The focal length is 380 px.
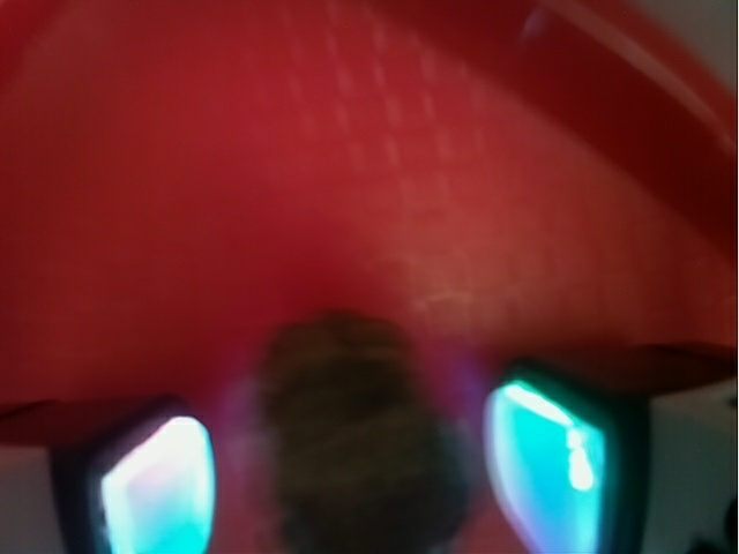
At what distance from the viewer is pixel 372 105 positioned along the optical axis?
3.18 inches

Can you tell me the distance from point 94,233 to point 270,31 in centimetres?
5.8

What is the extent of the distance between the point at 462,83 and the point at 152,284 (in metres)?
0.079

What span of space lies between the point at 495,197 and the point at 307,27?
0.178ft

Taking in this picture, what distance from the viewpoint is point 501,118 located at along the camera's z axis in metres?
0.080

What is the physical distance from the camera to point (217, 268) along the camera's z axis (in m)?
0.081

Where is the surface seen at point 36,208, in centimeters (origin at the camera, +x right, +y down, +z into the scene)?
(-6.8, -1.6, 7.8)

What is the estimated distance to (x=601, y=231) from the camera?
0.080 m

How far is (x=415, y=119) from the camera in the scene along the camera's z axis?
81 millimetres

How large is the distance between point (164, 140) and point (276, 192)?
27mm

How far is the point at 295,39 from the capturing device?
7.9 centimetres

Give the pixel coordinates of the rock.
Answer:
[345, 440]

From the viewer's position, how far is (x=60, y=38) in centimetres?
7.6

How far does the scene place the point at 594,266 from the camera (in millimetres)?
80

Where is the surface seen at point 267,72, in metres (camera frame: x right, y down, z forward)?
(-0.018, -0.045, 0.080)
